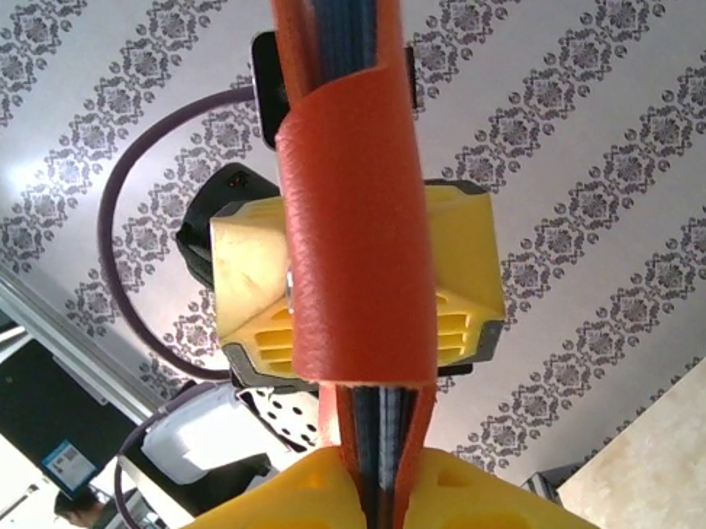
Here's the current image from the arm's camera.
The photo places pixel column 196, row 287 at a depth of 78 centimetres.
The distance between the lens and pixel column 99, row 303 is 80 centimetres.
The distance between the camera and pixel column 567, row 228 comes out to 71 centimetres.
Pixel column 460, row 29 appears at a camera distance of 68 centimetres.
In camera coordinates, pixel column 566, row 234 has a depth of 71 centimetres.
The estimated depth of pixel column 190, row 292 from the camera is 78 centimetres.
